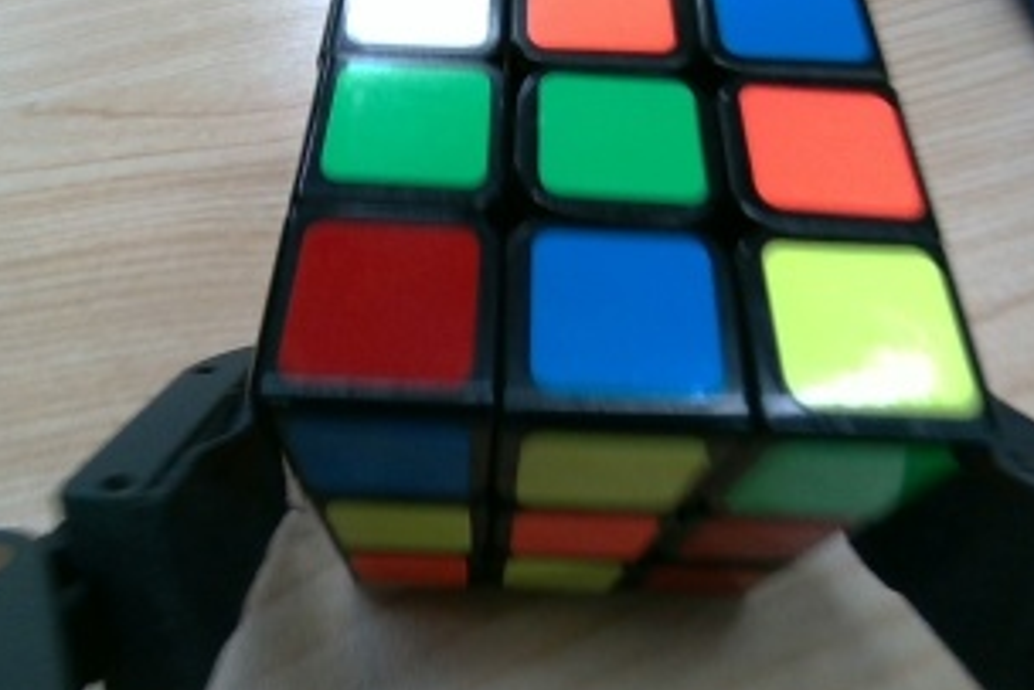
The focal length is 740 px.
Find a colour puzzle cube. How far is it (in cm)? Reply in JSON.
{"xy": [620, 378], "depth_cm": 5.2}
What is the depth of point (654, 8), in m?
0.070
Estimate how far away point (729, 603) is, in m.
0.104
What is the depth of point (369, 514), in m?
0.069
